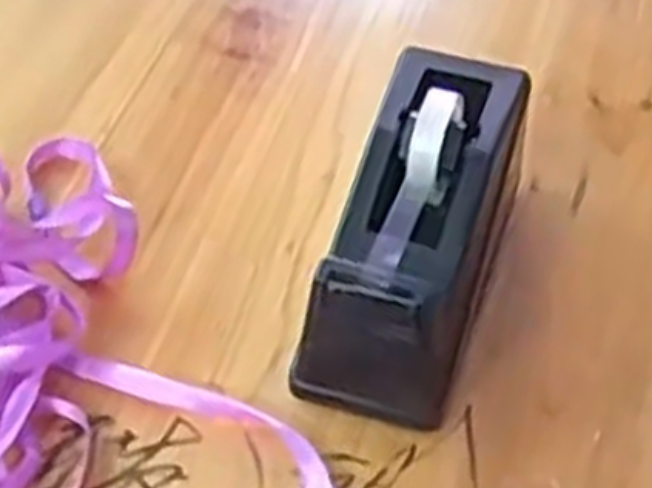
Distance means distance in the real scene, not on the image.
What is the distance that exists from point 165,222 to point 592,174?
19.9cm

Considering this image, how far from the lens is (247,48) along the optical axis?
0.627 metres

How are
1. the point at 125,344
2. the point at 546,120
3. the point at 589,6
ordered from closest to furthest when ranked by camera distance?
the point at 125,344 < the point at 546,120 < the point at 589,6

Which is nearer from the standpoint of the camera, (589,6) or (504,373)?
(504,373)

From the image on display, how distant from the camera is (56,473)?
0.450 m

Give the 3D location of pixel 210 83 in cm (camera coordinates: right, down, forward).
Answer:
(-5.8, -8.1, 60.8)

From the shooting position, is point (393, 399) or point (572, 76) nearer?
point (393, 399)

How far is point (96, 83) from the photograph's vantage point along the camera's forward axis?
1.996 ft

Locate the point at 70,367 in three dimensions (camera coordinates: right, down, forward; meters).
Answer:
(-0.098, 0.047, 0.477)

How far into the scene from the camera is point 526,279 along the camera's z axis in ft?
1.665

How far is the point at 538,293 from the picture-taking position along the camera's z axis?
0.503 metres

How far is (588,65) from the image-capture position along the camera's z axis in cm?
61.8

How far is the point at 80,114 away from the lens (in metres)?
0.589

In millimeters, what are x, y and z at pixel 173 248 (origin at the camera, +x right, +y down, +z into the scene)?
(-66, 2, 529)

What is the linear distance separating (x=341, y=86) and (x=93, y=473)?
240 mm

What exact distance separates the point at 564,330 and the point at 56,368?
0.664 feet

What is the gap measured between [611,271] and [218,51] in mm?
239

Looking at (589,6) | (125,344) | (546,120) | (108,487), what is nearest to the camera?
(108,487)

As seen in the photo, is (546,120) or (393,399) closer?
(393,399)

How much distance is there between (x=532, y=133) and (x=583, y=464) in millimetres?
184

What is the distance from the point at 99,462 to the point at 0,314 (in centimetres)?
7.6

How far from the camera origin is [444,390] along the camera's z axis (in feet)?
1.546

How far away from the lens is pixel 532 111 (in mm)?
586
